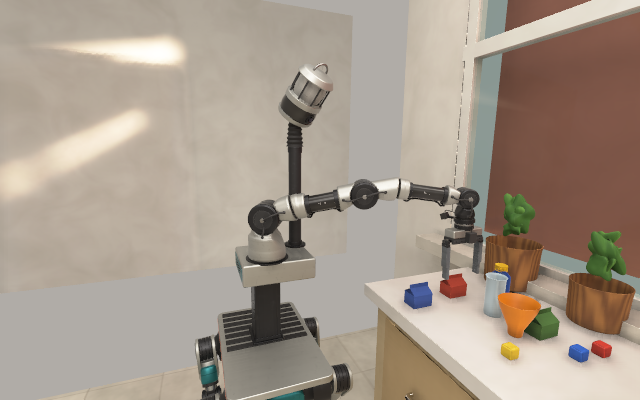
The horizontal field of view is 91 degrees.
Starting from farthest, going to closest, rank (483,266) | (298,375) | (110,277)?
1. (110,277)
2. (483,266)
3. (298,375)

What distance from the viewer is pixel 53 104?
2.97m

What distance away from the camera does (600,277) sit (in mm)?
1079

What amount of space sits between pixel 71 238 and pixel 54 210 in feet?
1.03

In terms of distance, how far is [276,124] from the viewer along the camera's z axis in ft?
12.23

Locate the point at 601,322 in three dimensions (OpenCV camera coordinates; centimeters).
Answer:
(86.4, 37.6, 97.3)

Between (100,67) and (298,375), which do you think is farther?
(100,67)

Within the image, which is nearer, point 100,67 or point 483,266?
point 483,266

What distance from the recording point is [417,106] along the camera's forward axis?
2.03 m

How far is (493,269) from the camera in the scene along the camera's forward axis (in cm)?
129.6

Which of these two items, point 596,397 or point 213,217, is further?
point 213,217

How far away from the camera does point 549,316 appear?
38.11 inches

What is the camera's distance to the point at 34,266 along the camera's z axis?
3.12 meters

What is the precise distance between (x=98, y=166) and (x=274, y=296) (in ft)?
9.55

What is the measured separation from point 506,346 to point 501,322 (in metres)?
0.20

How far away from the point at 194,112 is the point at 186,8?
1.02 meters

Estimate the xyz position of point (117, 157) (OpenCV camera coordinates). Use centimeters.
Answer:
(-205.5, -43.1, 321.8)

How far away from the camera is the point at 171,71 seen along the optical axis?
326.2 cm

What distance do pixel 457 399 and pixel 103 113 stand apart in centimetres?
364.1

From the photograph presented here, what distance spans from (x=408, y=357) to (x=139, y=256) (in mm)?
3248

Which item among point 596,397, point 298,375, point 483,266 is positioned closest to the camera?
point 596,397

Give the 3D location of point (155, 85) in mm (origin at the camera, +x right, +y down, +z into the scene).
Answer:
(-1677, -1168, 3233)

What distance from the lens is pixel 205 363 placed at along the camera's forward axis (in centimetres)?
131.6
